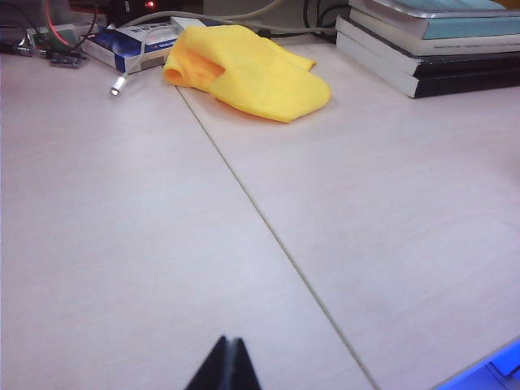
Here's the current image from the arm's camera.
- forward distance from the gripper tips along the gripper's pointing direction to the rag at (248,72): 0.396 m
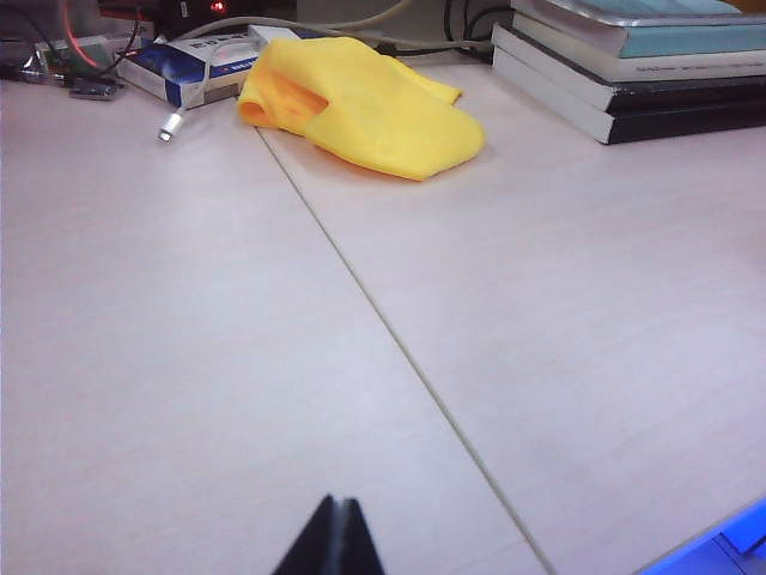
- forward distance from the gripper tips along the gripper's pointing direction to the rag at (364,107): 0.396 m
